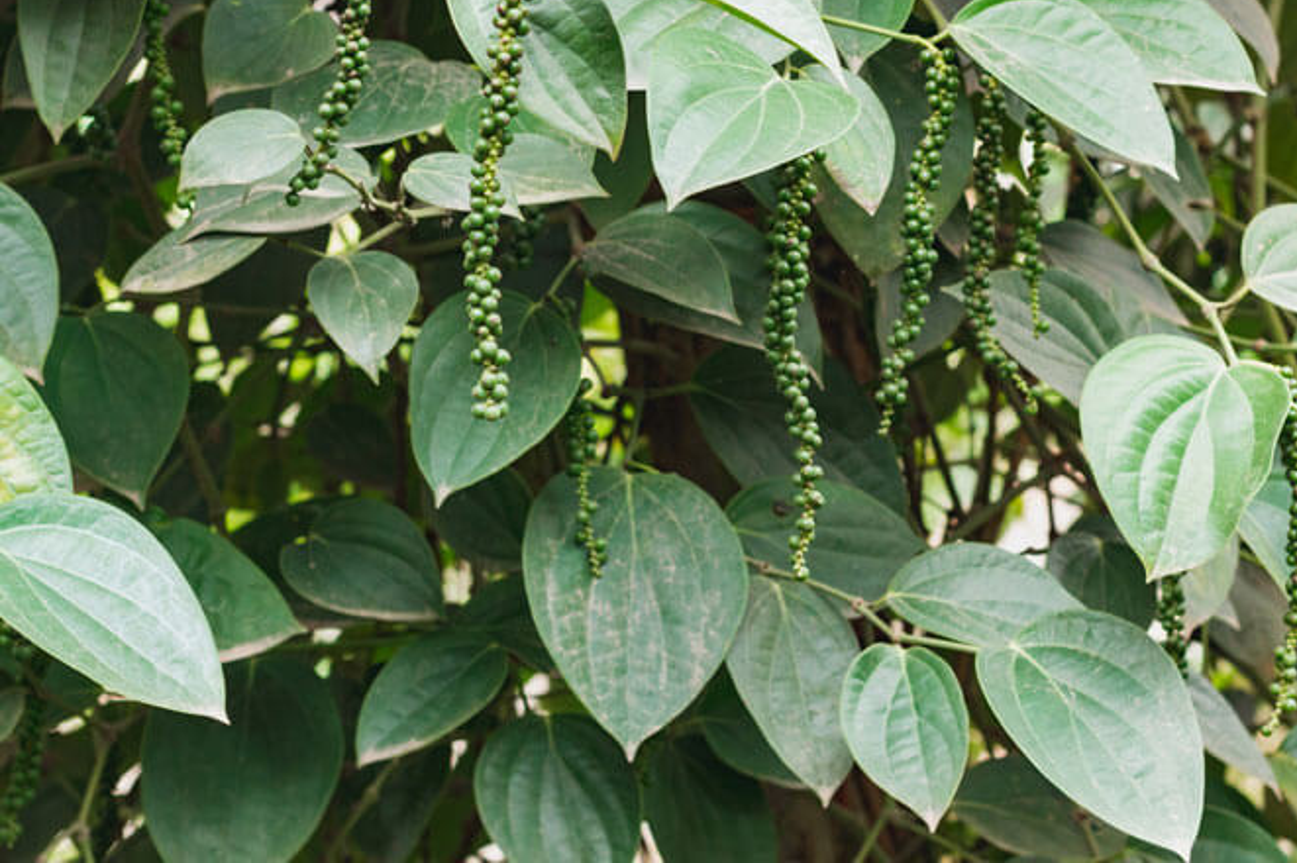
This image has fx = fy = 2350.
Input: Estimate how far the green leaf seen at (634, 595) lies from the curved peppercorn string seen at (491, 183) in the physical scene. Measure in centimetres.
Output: Measured point to point, the curved peppercorn string seen at (491, 183) and the green leaf seen at (634, 595) are 17.7 centimeters apart.
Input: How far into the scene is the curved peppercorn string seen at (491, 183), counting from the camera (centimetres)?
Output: Seen from the camera, the curved peppercorn string seen at (491, 183) lies at a depth of 69.6 centimeters.
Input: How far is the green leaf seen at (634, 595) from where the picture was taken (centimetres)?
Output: The distance from the camera to the green leaf seen at (634, 595) comes out to 80.4 centimeters.
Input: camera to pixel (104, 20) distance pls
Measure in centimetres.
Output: In camera coordinates, pixel (104, 20) has a depth of 81.1 centimeters.
